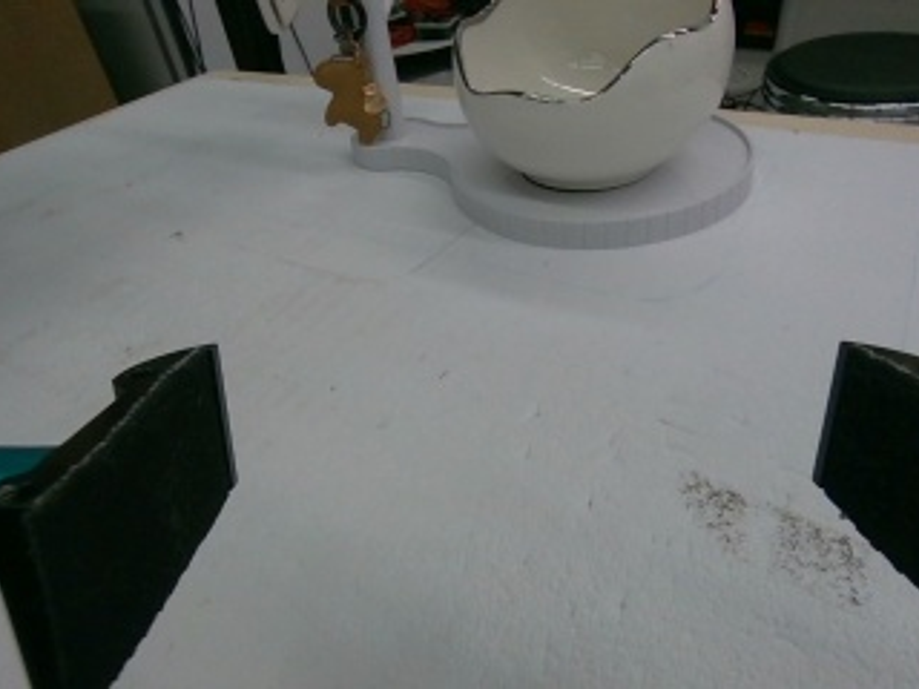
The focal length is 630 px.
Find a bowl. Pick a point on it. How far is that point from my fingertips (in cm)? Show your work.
Where the fingertips would meet: pixel (505, 379), depth ≈ 11.2 cm
Bowl: pixel (593, 130), depth ≈ 27.6 cm
Forward = object depth - fingertip depth = 27.6 - 11.2 = 16.4 cm
Right of the fingertips ≈ 5.2 cm
Down from the fingertips ≈ -10.1 cm
Straight-line distance = √(forward² + right² + down²) = √(16.4² + 5.2² + (-10.1)²) = 20.0 cm
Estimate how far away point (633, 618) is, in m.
0.163
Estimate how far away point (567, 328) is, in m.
0.260
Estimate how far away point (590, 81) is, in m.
0.359
